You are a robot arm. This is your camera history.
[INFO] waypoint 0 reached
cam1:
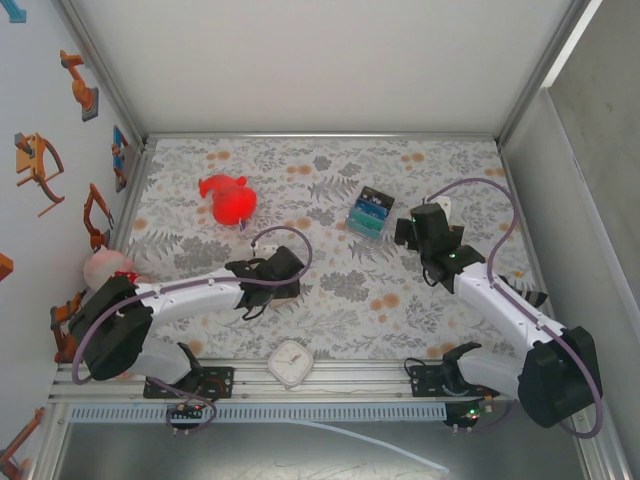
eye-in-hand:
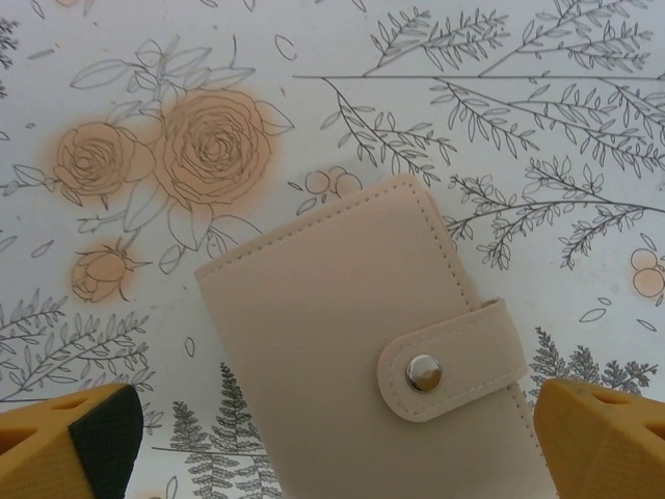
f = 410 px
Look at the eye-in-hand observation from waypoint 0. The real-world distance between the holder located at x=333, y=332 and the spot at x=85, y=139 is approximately 11.0 cm.
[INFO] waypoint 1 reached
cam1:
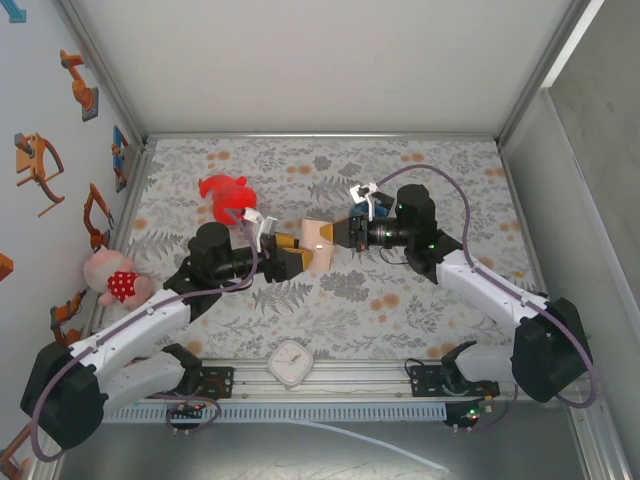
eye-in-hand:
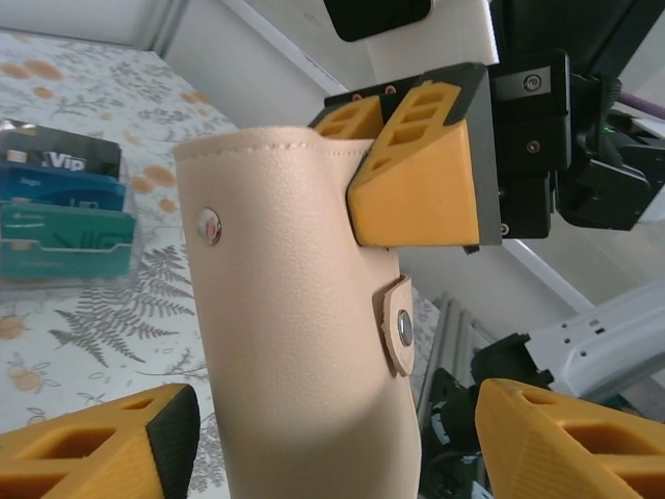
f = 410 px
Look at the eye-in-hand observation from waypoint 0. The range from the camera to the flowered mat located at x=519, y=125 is 14.1 cm.
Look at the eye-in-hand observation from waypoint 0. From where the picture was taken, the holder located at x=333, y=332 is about 10.8 cm away.
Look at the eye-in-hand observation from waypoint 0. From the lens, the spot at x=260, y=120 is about 14.2 cm away.
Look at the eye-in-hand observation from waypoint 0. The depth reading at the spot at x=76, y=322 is 13.6 cm.
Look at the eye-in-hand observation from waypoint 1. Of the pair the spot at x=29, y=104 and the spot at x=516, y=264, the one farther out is the spot at x=516, y=264.
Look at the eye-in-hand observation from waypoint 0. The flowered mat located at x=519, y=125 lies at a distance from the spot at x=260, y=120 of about 9.0 cm.
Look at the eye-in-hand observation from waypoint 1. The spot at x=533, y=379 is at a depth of 39.1 cm.
